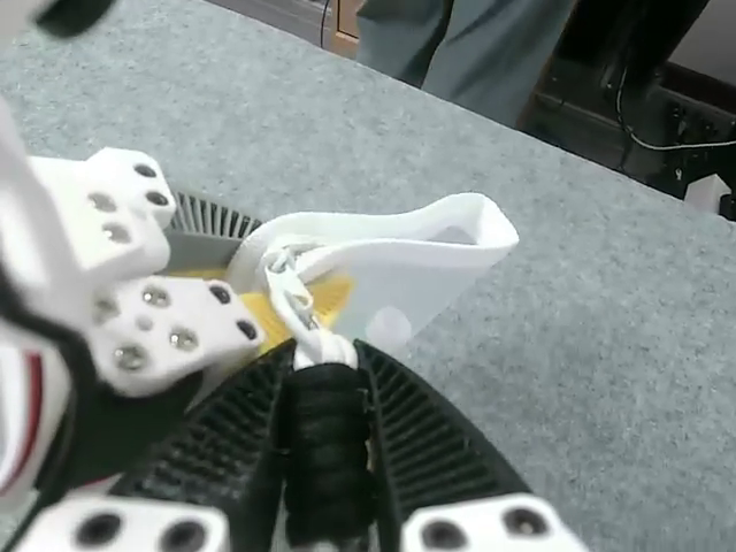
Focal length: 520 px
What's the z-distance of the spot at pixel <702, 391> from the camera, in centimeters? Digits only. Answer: 37
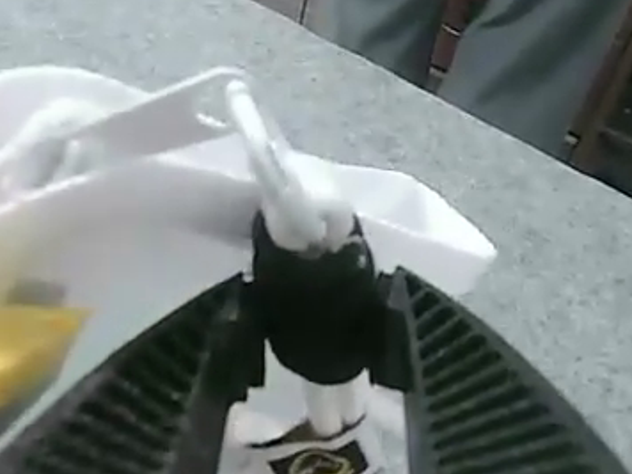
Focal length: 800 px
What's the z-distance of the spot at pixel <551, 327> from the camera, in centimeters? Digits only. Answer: 43
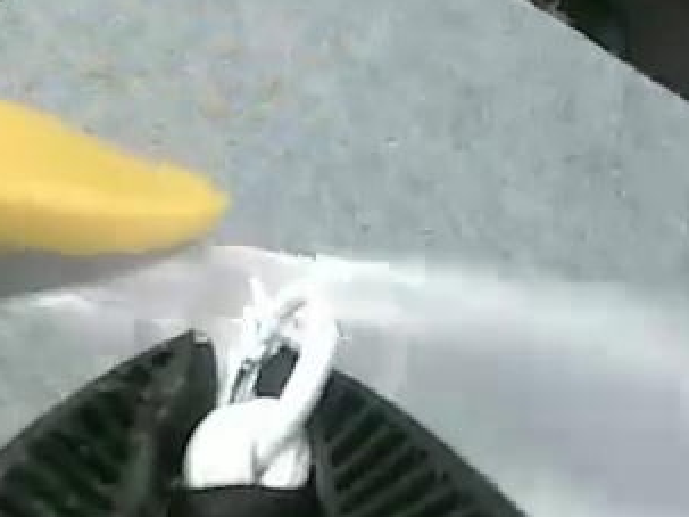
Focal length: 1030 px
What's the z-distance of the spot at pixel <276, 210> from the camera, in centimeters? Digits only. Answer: 43
